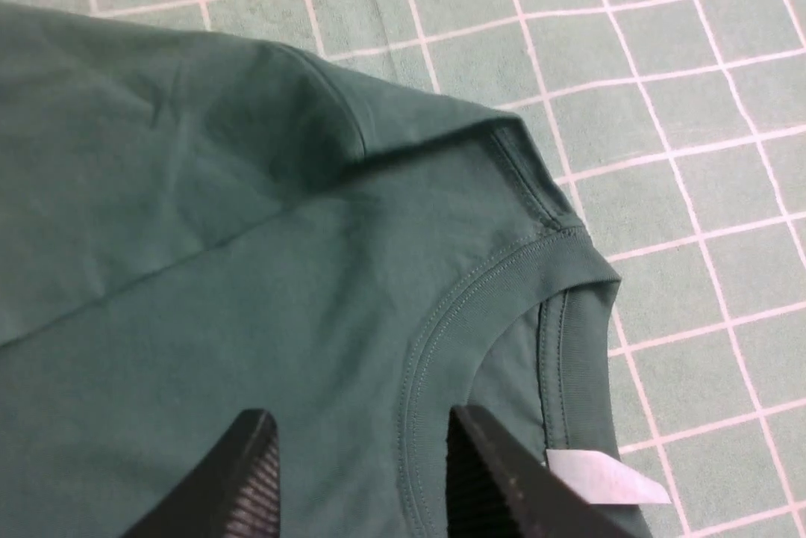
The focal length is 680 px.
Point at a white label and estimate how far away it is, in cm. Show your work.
Location: (596, 474)
Endpoints: (607, 504), (609, 455)
Size in the image = sqrt((609 - 607)**2 + (504 - 455)**2) = 49 px
Physical size ~ 1.9 cm
Distance from the camera = focal length * physical size / size in the image = 680 * 1.9 / 49 = 26.4 cm
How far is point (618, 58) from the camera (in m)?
0.324
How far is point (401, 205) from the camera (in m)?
0.298
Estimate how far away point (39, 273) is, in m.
0.278
